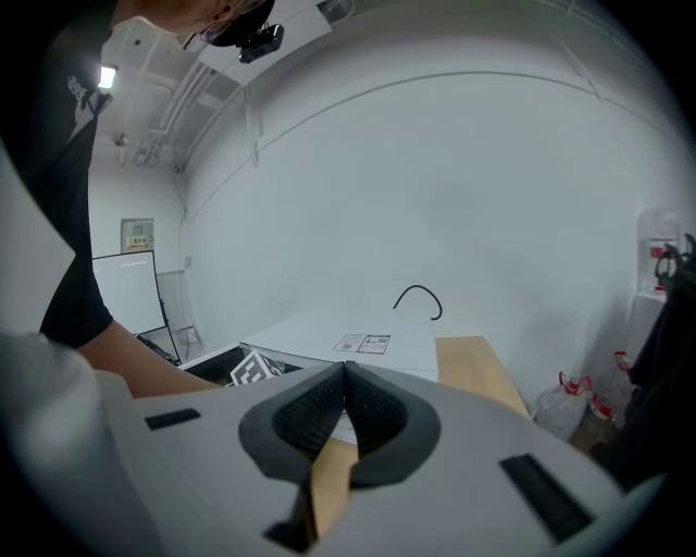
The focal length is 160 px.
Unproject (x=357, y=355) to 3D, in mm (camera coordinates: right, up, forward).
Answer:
(14, -122, 245)

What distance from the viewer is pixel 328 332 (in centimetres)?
35.1

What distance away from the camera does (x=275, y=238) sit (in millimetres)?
969

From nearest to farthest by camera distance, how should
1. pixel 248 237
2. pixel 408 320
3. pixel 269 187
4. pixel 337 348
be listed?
pixel 337 348 < pixel 408 320 < pixel 269 187 < pixel 248 237

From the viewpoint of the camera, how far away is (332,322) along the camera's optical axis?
41.4cm

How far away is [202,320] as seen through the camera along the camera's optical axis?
5.446 feet

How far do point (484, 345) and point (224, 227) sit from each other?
1.896m

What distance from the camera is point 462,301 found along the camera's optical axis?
631 mm

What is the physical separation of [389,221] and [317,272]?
46.1cm

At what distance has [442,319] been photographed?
0.675 metres

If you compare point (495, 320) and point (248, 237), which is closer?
point (495, 320)

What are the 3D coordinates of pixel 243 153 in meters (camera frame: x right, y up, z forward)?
(-0.860, 1.015, 1.013)

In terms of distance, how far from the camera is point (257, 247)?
104.8 centimetres

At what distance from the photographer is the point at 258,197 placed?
988 mm

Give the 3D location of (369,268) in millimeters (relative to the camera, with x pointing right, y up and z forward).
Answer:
(99, 48, 775)

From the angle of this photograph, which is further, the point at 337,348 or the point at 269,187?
the point at 269,187

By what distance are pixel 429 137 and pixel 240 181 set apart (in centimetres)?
131.0

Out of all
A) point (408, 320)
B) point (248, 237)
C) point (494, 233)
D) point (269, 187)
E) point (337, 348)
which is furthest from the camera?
point (248, 237)

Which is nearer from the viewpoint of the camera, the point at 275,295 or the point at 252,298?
the point at 275,295

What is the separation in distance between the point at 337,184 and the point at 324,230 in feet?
0.807

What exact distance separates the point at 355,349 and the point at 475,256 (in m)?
0.649

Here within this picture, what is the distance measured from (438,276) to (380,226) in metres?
0.344

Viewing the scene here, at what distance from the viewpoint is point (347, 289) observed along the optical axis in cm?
83.5
